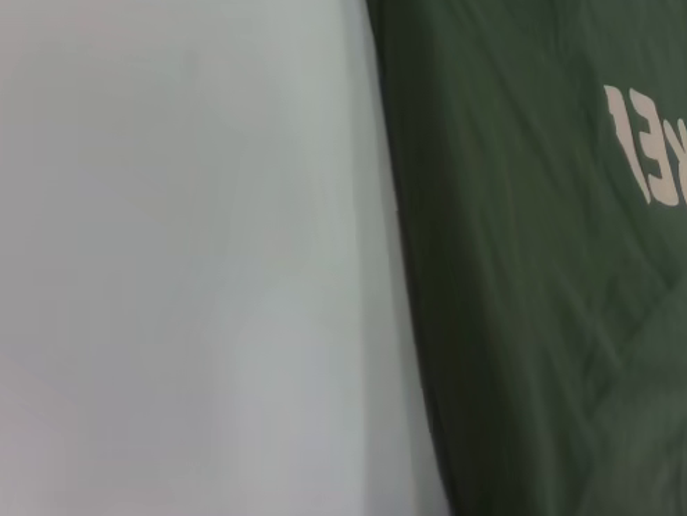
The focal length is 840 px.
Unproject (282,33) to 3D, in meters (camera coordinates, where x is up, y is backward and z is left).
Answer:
(0.056, -0.210, 0.015)

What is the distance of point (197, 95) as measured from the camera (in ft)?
0.601

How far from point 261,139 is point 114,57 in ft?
0.130

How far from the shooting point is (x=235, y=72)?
0.194m

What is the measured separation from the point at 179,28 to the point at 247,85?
2.1cm

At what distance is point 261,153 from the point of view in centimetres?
19.4

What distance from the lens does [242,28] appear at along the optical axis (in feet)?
0.651

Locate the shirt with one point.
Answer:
(523,179)

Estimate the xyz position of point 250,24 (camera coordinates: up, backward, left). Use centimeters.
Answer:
(5.6, -20.2, 2.2)

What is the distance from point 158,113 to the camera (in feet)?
0.573

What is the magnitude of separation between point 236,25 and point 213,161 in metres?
0.037

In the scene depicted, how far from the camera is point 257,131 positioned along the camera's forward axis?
195mm

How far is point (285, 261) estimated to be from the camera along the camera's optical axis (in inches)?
7.64

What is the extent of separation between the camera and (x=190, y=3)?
188 millimetres
